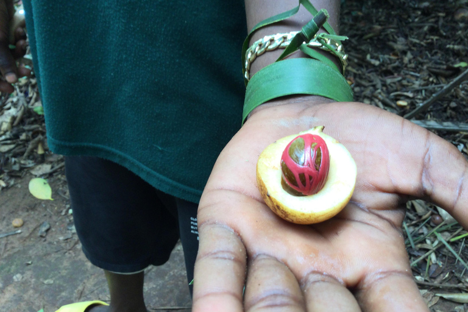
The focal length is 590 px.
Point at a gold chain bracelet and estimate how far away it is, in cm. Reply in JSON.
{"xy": [286, 41], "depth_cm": 34.2}
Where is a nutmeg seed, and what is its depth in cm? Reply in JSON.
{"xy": [305, 165], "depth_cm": 30.0}
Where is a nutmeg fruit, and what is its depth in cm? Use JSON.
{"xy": [306, 177], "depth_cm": 30.3}
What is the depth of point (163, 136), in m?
0.356
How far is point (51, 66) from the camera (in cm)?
34.1
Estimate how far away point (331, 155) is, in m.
0.316
